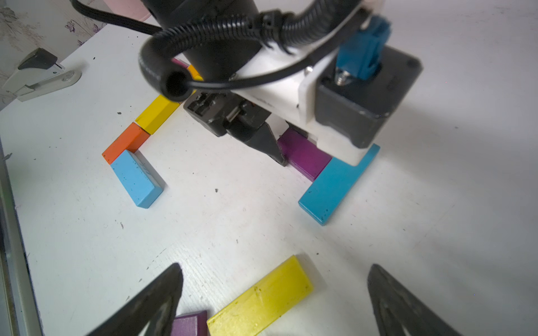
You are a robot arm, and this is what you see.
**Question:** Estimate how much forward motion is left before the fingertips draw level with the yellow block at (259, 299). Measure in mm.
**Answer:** 31

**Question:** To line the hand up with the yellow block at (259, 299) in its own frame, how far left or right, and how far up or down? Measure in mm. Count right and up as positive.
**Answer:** -10, -73

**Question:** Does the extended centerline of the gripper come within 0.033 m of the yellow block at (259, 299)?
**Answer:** No.

